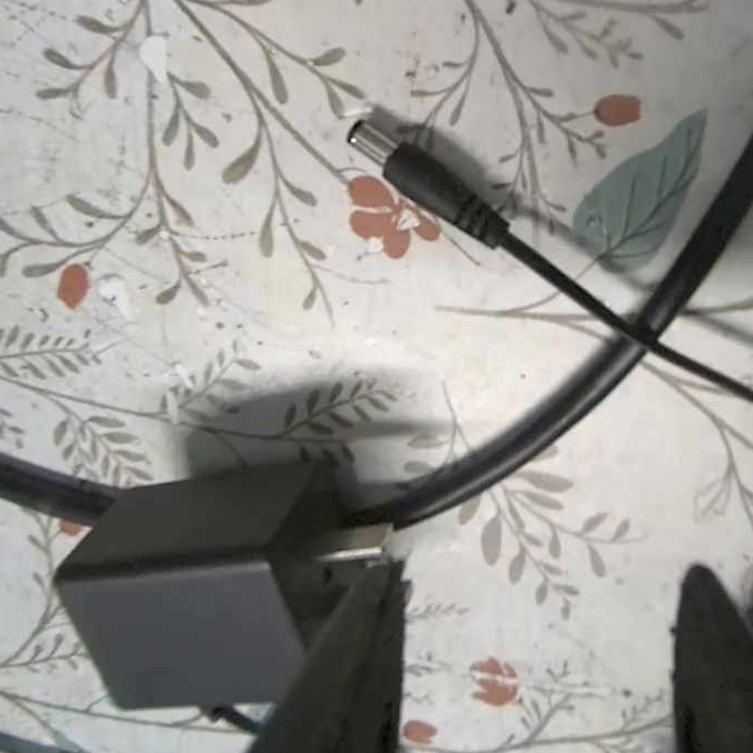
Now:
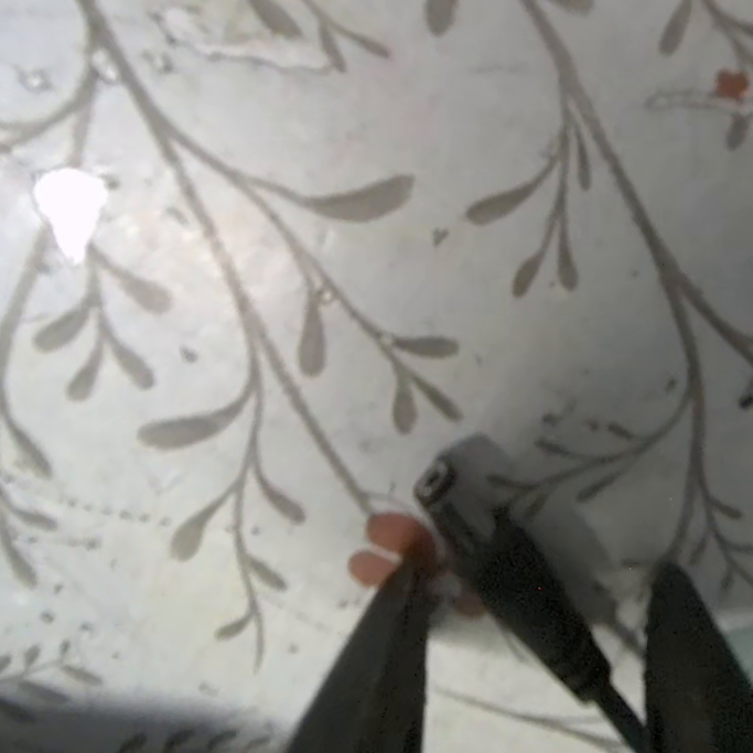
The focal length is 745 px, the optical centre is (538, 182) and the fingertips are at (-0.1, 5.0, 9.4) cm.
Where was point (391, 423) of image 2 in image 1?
[333, 115]
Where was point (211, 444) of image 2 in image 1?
[255, 170]
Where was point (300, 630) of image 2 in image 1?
[344, 286]
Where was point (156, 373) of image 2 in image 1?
[217, 135]
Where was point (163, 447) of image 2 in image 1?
[235, 181]
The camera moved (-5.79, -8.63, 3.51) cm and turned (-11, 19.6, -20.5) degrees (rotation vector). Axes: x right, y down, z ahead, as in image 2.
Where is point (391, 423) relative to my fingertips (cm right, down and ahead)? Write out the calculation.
In image 1: (333, 115)
Lens distortion: small
With the camera's turn undone = (333, 115) rotated by (11, -19.6, 20.5) degrees = (80, -193)
Parallax in y = -193 − 423 = -616 px
Pixels from centre = -193 − 182 = -375 px
Depth = (focal length × move down − pixels from centre × move ahead) ÷ parallax = (745 × (-8.63) − (-375) × 3.51) ÷ (-616) = (-6429.35 − (-1316.25)) ÷ (-616) = -5113.1 ÷ (-616) = 8.3 cm
Right of the camera ≈ -1.6 cm
Down from the camera ≈ 2.5 cm
Offset = (right, down, depth) − fingertips = (-1.6, 2.5, 8.3) − (-0.1, 5.0, 9.4) = (-1.5, -2.5, -1.1) cm
Would the fingertips close on that exact spot? no
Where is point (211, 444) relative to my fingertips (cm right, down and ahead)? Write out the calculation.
In image 1: (255, 170)
Lens distortion: small
With the camera's turn undone = (255, 170) rotated by (11, -19.6, 20.5) degrees = (-51, -173)
Parallax in y = -173 − 444 = -617 px
Pixels from centre = -173 − 182 = -355 px
Depth = (focal length × move down − pixels from centre × move ahead) ÷ parallax = (745 × (-8.63) − (-355) × 3.51) ÷ (-617) = (-6429.35 − (-1246.05)) ÷ (-617) = -5183.3 ÷ (-617) = 8.4 cm
Right of the camera ≈ -3.7 cm
Down from the camera ≈ 2.8 cm
Offset = (right, down, depth) − fingertips = (-3.7, 2.8, 8.4) − (-0.1, 5.0, 9.4) = (-3.6, -2.2, -1.0) cm
Would the fingertips close on that exact spot? no
